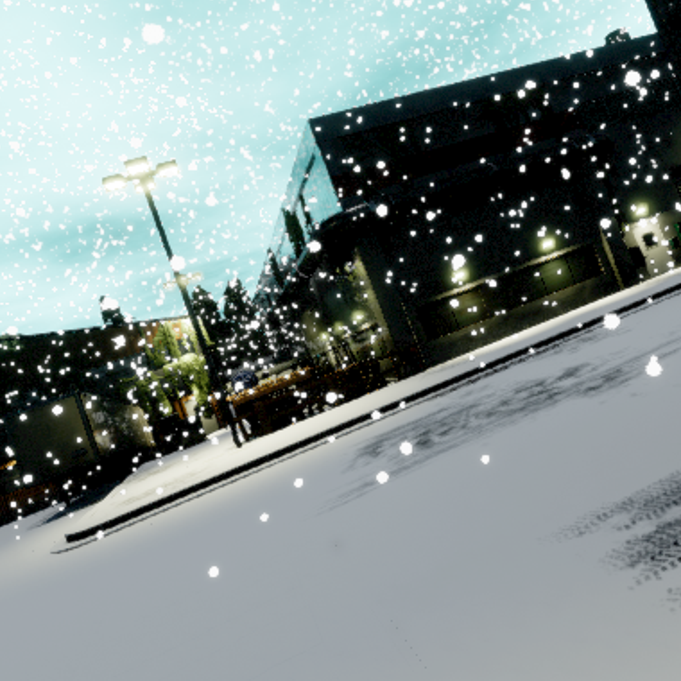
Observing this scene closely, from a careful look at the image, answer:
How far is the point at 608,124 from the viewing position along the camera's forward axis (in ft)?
84.6

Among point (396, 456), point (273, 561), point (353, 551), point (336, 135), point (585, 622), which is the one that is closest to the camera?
point (585, 622)

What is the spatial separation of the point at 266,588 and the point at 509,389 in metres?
7.80

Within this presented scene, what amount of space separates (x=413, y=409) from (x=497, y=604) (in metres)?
11.0

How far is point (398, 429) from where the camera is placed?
13.0 m

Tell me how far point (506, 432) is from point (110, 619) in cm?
599

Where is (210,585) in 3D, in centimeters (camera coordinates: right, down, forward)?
(-155, 297, 725)

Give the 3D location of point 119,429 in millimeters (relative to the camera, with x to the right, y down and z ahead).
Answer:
(-10189, 4072, 27626)

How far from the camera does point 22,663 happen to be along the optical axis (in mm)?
7126

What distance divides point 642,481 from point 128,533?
11.3 m

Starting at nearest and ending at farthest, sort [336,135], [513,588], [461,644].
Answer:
[461,644] < [513,588] < [336,135]

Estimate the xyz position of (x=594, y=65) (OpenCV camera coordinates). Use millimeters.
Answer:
(11877, -12837, 25484)

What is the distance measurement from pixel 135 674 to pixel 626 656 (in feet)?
14.5

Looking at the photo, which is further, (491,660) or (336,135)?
(336,135)

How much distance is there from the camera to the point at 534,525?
5198 millimetres

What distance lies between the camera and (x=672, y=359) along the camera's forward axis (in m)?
9.42

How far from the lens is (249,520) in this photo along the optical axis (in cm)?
980

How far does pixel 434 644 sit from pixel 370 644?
0.59 m

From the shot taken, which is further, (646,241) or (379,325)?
(646,241)

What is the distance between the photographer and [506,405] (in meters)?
10.9

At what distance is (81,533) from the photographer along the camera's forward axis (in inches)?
563

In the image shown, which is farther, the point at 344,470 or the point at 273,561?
the point at 344,470

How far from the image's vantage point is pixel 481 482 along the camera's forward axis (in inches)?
276
